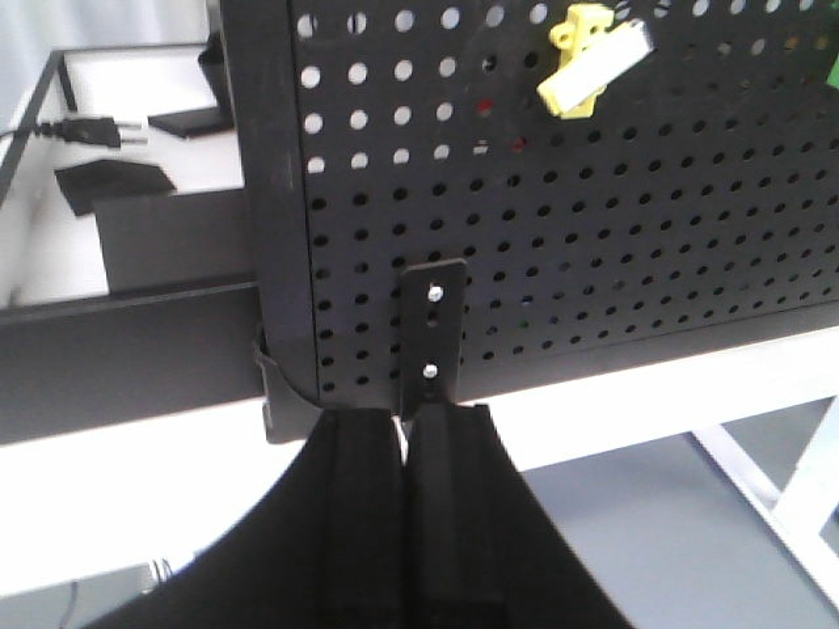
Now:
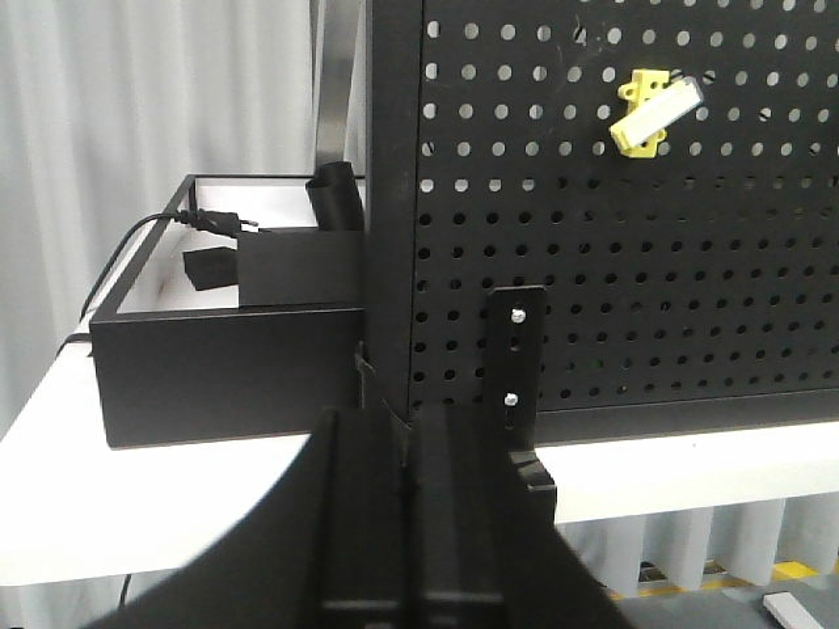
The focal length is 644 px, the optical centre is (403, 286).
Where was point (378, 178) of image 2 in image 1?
[252, 164]
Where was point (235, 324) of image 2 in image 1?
[110, 316]
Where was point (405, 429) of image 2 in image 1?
[317, 414]
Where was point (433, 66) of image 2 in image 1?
[307, 19]
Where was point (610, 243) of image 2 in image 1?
[537, 206]
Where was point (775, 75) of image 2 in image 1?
[740, 1]
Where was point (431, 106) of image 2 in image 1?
[312, 71]
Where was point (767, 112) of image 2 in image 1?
[726, 47]
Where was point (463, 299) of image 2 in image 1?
[371, 281]
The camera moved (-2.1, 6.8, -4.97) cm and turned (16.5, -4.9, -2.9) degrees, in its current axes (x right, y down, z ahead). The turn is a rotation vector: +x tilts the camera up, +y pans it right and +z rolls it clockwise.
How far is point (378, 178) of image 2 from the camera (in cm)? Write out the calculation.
In image 1: (252, 164)
Lens distortion: small
With the camera's turn undone = (252, 164) rotated by (-16.5, 4.9, 2.9) degrees = (313, 346)
Disparity in y = 346 - 178 = 168 px
Pixels from centre = 346 - 286 = 60 px
Depth = (focal length × move down - pixels from centre × move ahead) / disparity = (644 × 6.8 - 60 × (-4.97)) / 168 = (4379.2 - (-298.2)) / 168 = 4677.4 / 168 = 27.8 cm
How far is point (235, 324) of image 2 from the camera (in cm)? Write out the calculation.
In image 1: (110, 316)
Lens distortion: small
With the camera's turn undone = (110, 316) rotated by (-16.5, 4.9, 2.9) degrees = (155, 491)
Disparity in y = 491 - 324 = 167 px
Pixels from centre = 491 - 286 = 205 px
Depth = (focal length × move down - pixels from centre × move ahead) / disparity = (644 × 6.8 - 205 × (-4.97)) / 167 = (4379.2 - (-1018.85)) / 167 = 5398.05 / 167 = 32.3 cm
